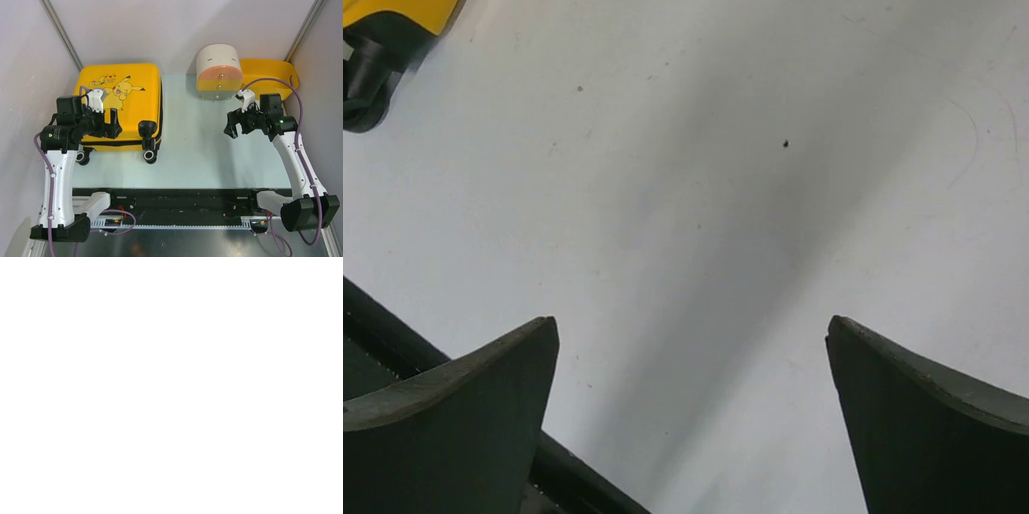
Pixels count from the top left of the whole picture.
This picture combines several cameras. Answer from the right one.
distance the surface at (x=1023, y=320) and the suitcase wheel near (x=360, y=89)
Reply in plain English. Answer: Roughly 52.7cm in a straight line.
Can you tell how far the surface at (x=391, y=254) is from the camera? Reply in plain English. Answer: It's 41.8cm away.
Work out how far the surface at (x=389, y=284) is from the camera's viewpoint. Reply in plain English. Answer: Maybe 41.9cm.
Tell me how far into the scene the suitcase wheel near (x=360, y=89) sits, measured from the camera. Reply in plain English. Answer: Around 37.5cm.
